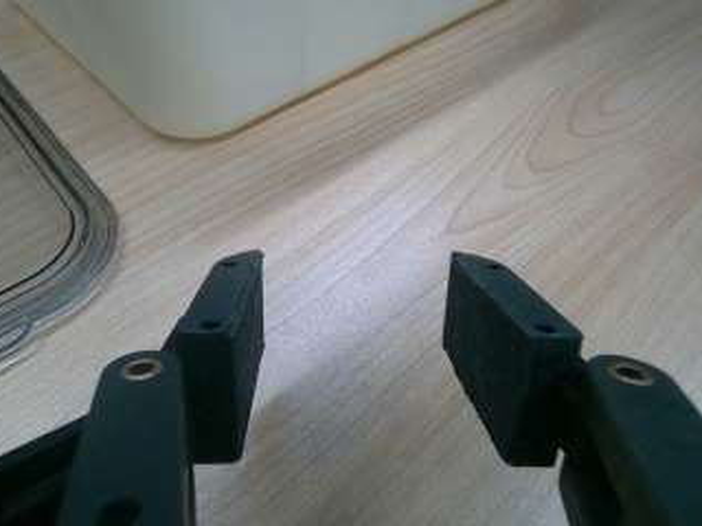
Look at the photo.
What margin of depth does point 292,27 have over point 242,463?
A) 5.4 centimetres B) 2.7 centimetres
A) 5.4 centimetres
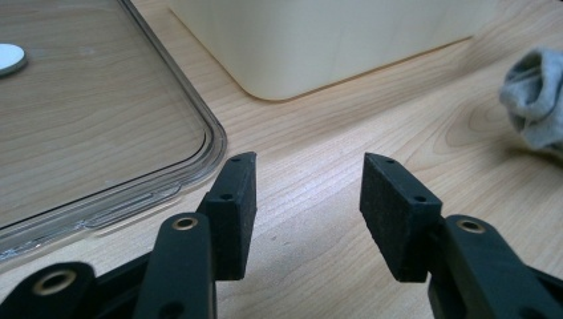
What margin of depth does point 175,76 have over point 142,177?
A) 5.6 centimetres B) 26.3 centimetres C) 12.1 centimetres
A) 5.6 centimetres
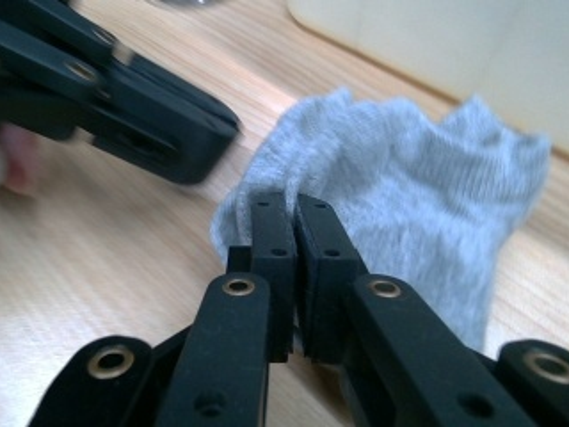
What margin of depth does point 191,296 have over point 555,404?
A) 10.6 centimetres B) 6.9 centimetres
B) 6.9 centimetres
